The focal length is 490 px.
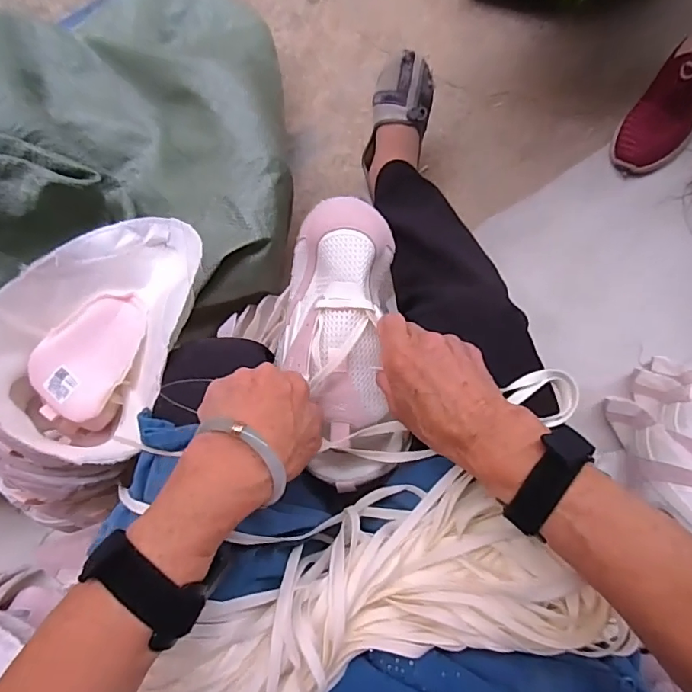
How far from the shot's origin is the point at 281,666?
0.324 metres

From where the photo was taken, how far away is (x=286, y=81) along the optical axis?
844 mm

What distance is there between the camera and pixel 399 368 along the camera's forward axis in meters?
0.328

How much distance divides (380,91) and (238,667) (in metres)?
0.662

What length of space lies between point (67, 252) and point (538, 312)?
60.4cm

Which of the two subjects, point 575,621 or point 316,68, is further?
point 316,68

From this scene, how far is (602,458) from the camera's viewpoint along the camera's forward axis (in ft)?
2.249

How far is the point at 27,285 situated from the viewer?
1.343ft

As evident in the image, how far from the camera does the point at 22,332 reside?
0.424m

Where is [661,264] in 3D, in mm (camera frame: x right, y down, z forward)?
(471, -122, 725)

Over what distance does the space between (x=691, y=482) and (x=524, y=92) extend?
62.4cm

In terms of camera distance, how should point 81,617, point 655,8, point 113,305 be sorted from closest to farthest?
point 81,617
point 113,305
point 655,8

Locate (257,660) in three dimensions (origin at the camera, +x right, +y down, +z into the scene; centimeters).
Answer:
(-6.0, 21.3, 33.0)

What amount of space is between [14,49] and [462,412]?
0.760 metres

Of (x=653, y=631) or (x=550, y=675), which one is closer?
(x=653, y=631)

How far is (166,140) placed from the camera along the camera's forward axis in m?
0.695

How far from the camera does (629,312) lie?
720 mm

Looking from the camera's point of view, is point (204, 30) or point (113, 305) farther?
point (204, 30)

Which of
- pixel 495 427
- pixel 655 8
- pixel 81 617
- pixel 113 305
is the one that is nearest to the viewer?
pixel 81 617

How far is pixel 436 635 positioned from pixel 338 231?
0.303 m

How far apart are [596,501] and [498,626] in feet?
0.376

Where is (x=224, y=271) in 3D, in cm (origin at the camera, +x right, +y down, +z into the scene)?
(-15.4, -9.4, 61.6)

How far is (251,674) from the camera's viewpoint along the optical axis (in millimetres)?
327
